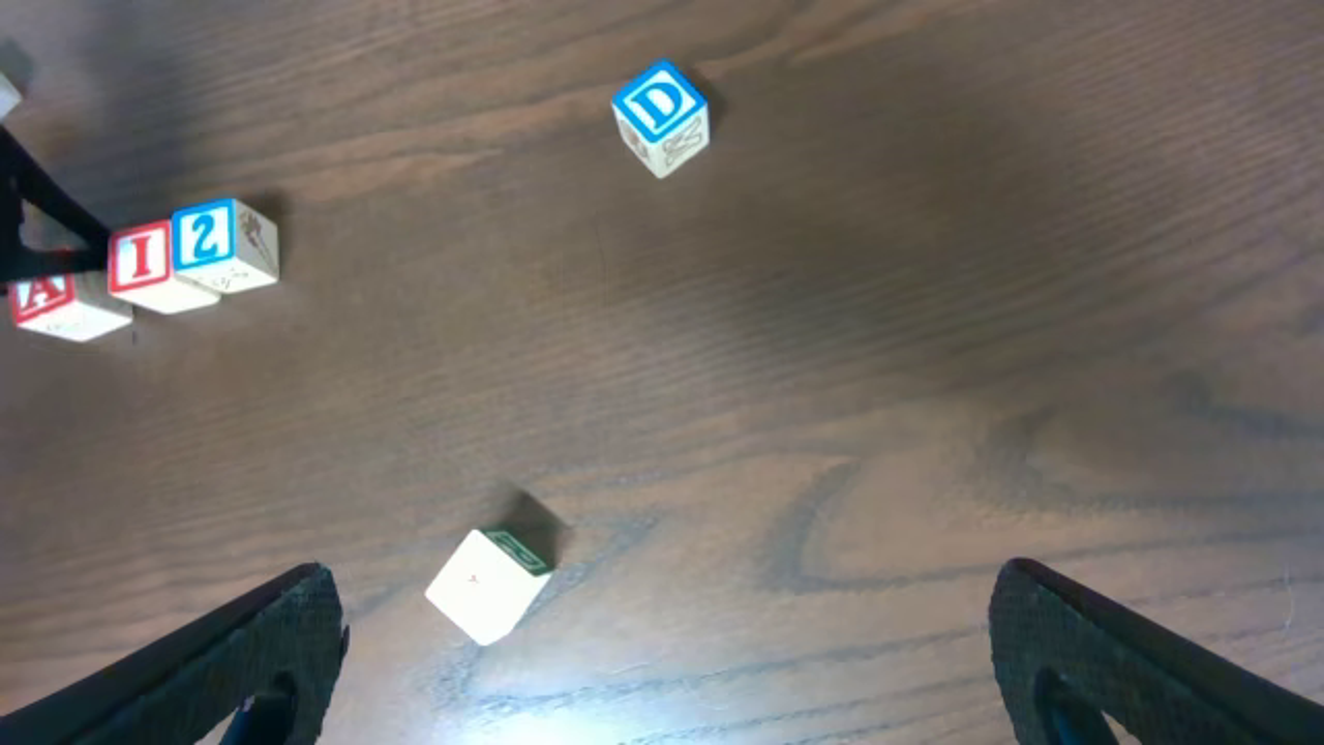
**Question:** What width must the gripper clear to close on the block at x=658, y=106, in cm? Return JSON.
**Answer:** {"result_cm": 3}

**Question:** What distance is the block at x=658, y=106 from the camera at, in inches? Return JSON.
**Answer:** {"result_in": 11}

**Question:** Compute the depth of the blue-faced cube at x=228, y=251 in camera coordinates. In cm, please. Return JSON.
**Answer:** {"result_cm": 28}

